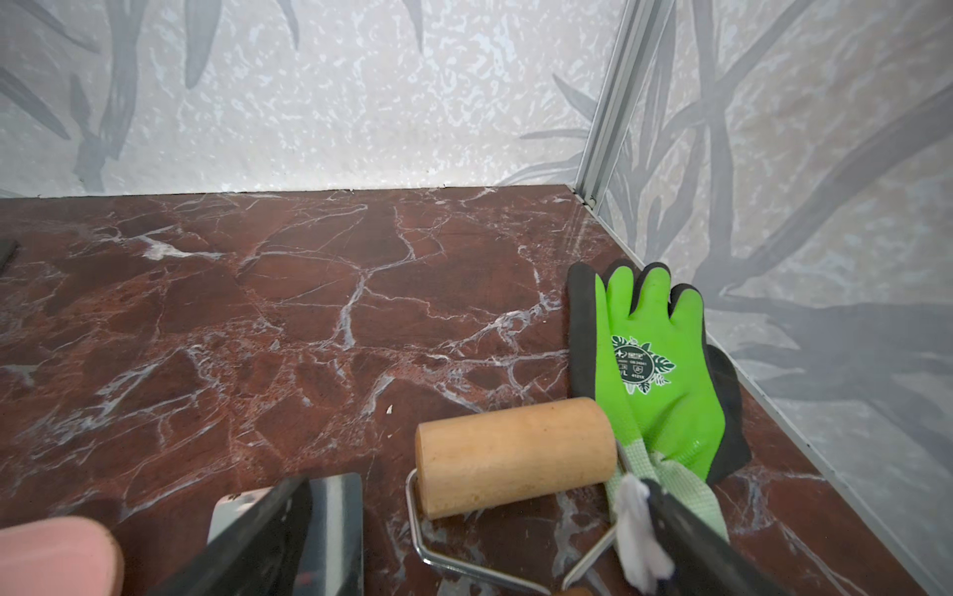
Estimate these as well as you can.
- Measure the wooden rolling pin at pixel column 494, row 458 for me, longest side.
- around 95 mm
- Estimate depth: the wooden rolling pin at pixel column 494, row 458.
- Somewhere near 151 mm.
